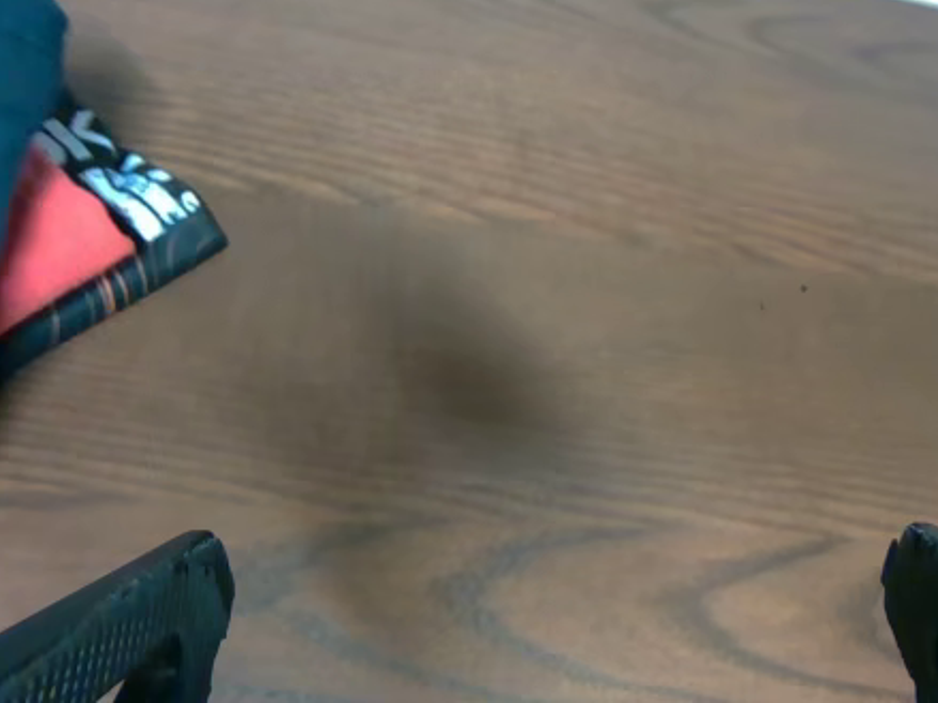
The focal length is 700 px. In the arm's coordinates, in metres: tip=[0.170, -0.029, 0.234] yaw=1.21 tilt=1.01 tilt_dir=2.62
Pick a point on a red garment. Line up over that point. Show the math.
Red garment: at (65, 240)
Where the gripper would land: (419, 677)
Offset right in the picture ≈ -0.182 m
Offset up in the picture ≈ 0.170 m
Picture right, in the arm's axes = (cos(yaw), sin(yaw)) = (cos(1.21), sin(1.21)) = (0.353, 0.936)
Picture up, in the arm's axes = (-sin(yaw), cos(yaw)) = (-0.936, 0.353)
Move = offset right * picture right + offset up * picture up = -0.182 * (0.353, 0.936) + 0.170 * (-0.936, 0.353) = (-0.223, -0.110) m
Target = tip + move = (0.170, -0.029) + (-0.223, -0.110) = (-0.053, -0.139) m
Length of the move = sqrt((-0.223)^2 + (-0.110)^2) = 0.249 m
Already lined up (within 0.02 m)? 0.249 >= 0.02, so no
